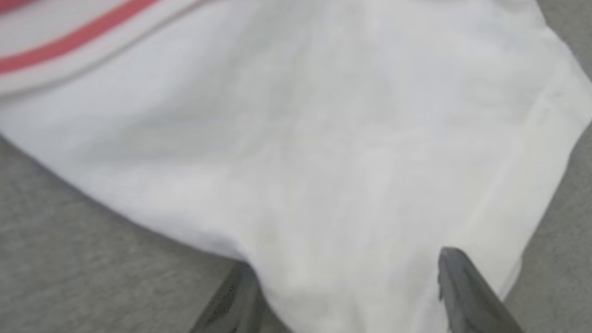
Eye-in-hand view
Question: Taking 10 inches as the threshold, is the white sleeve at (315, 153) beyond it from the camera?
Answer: nope

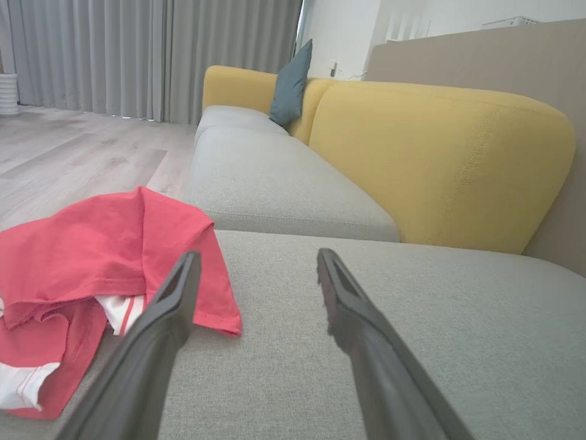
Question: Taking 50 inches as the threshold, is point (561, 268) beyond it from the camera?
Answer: nope

